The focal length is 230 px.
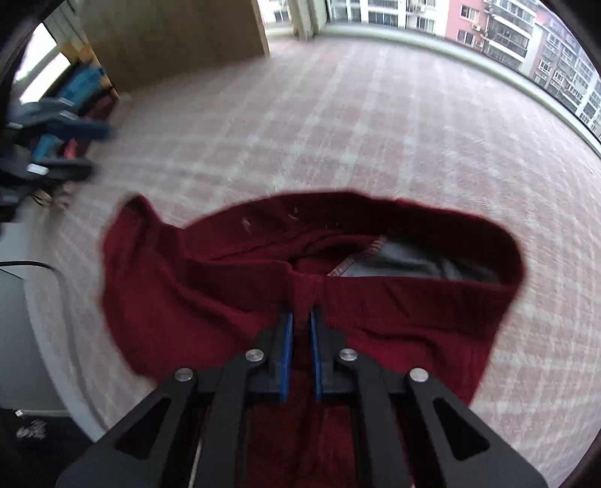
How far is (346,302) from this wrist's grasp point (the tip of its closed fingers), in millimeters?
34

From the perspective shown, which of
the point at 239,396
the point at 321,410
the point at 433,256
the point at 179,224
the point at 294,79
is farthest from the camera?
the point at 294,79

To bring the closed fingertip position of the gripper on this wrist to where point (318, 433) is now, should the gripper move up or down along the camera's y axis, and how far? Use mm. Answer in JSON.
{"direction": "down", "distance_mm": 83}

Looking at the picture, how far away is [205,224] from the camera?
18.6 centimetres

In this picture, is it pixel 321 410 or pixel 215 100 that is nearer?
pixel 321 410

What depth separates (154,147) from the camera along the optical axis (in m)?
0.275

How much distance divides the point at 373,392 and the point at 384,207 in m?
0.137

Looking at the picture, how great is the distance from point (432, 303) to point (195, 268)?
0.183 meters

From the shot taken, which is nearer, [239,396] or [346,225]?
[239,396]

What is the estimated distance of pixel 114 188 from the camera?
269mm

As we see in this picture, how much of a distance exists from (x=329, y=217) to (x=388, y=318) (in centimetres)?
8.8

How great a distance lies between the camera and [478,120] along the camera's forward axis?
19.5cm

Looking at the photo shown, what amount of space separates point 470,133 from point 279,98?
0.796 ft

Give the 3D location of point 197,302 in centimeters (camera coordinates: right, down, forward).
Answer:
(-8.3, 4.2, 17.1)

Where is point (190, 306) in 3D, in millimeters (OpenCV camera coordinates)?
(-92, 47, 173)

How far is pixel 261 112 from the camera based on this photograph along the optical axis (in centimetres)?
24.8

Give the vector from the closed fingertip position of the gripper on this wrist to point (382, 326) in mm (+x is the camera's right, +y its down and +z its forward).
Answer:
(54, 14, 13)

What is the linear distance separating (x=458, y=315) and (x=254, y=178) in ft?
0.691

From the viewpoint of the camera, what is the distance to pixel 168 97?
339 mm

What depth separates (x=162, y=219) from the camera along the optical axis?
0.720 feet

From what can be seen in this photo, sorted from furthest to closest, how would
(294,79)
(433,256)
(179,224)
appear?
1. (294,79)
2. (179,224)
3. (433,256)

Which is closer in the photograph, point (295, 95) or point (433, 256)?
point (433, 256)

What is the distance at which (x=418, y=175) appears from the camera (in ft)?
0.599

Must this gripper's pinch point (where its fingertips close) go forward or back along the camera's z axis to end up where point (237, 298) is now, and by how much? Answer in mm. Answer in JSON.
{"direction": "forward", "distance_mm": 39}

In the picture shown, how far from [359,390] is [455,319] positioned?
0.383 feet

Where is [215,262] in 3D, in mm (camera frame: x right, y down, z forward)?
(-66, 9, 169)

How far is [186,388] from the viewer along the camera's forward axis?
0.205 ft
